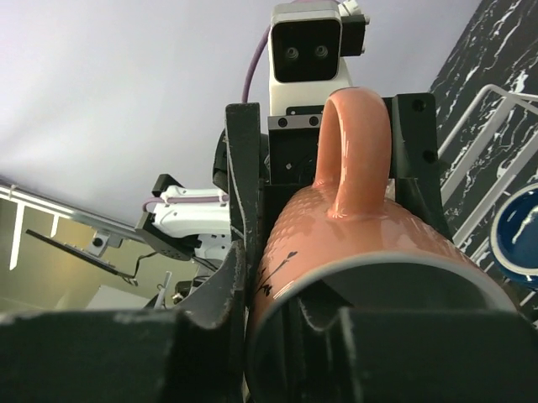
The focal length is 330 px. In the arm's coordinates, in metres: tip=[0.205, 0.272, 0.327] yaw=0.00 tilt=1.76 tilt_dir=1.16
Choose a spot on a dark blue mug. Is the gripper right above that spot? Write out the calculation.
Dark blue mug: pixel (514, 227)
Spot straight below the gripper: right of the image
Offset right in the image ~ 0.044 m, ignoring height (the point only appears left of the landing spot because of the viewpoint)
Offset up in the image ~ 0.088 m
Image right, in the arm's axes = (cos(yaw), sin(yaw)) = (cos(0.00), sin(0.00)) = (1.000, 0.000)
Image up, in the arm's axes = (-sin(yaw), cos(yaw)) = (0.000, 1.000)
Move = offset right * image right + offset up * image up = 0.044 * (1.000, 0.000) + 0.088 * (0.000, 1.000) = (0.044, 0.088) m
New position = tip + move = (0.205, 0.272) + (0.044, 0.088) = (0.249, 0.360) m
Distance to move = sqrt(0.044**2 + 0.088**2) = 0.098 m
Lined up (within 0.02 m)? 0.098 >= 0.02, so no
